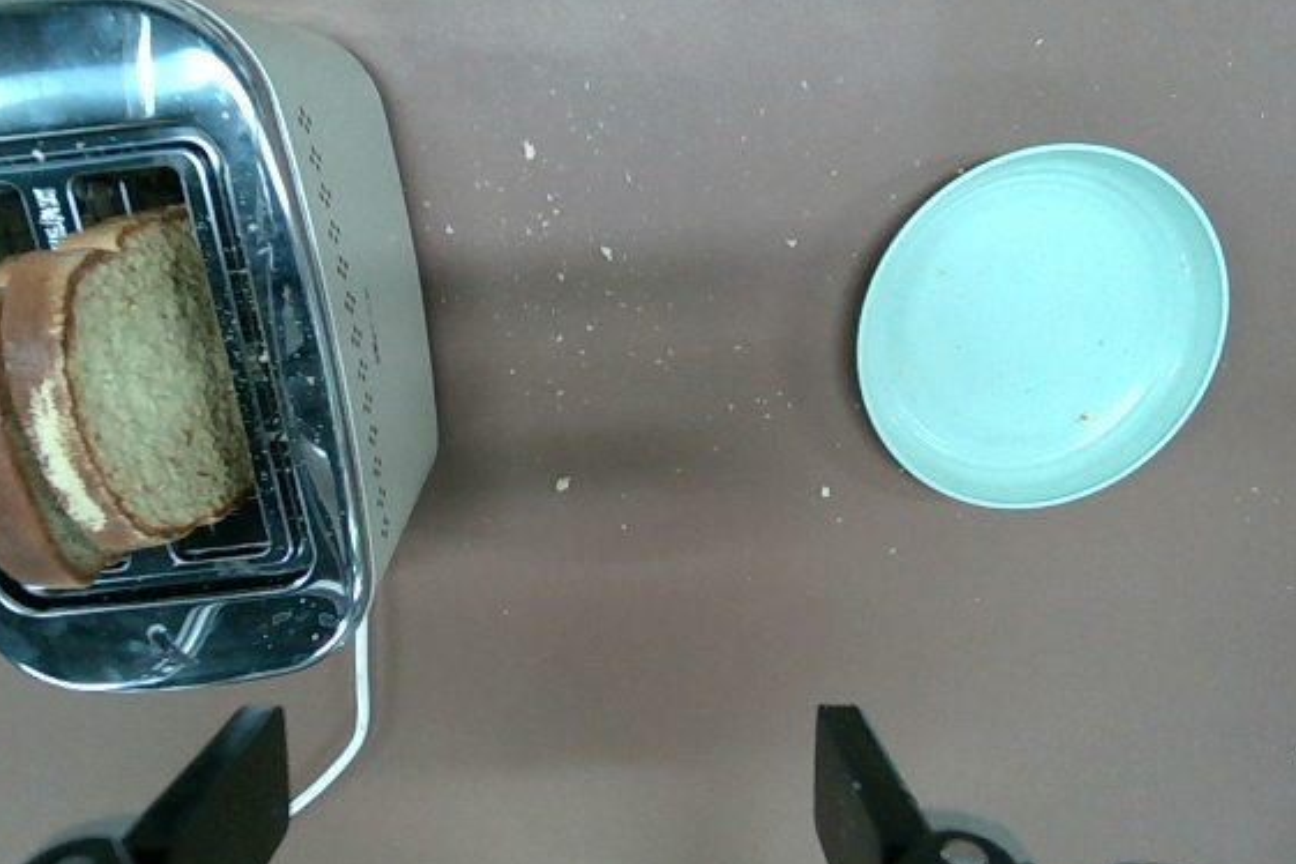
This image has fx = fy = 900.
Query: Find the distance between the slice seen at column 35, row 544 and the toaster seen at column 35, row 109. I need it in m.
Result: 0.134
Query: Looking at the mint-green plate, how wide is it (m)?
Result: 0.201
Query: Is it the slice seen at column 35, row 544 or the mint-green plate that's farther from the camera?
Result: mint-green plate
